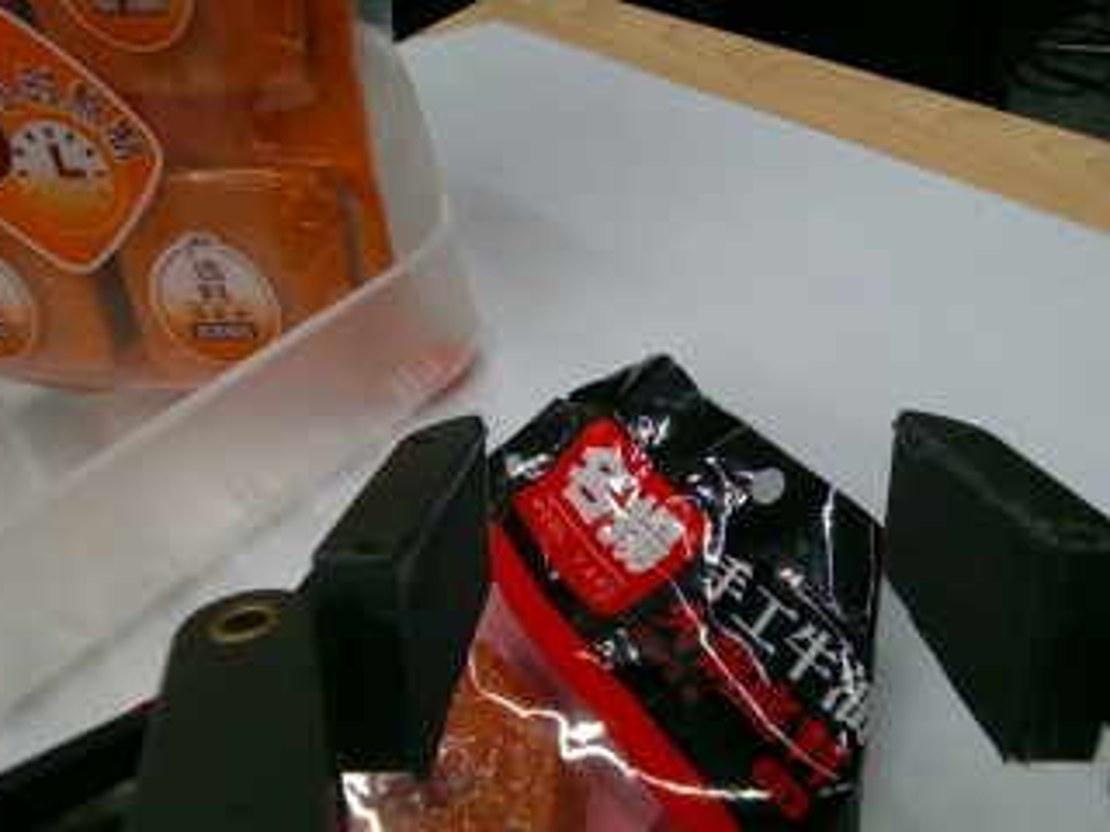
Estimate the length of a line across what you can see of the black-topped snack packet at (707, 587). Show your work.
Actual span ≈ 10.4 cm
Opposite edges: (568, 401), (855, 784)
Apparent span = sqrt((855 - 568)^2 + (784 - 401)^2) = 479 px
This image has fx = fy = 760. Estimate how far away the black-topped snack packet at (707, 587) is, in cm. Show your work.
Depth = focal length * actual span / apparent span = 760 * 10.4 / 479 = 16.5 cm
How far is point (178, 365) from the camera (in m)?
0.213
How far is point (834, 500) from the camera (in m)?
0.151
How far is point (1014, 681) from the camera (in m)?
0.073
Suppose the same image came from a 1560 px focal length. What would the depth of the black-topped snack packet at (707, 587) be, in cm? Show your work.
Depth = focal length * actual span / apparent span = 1560 * 10.4 / 479 = 33.9 cm
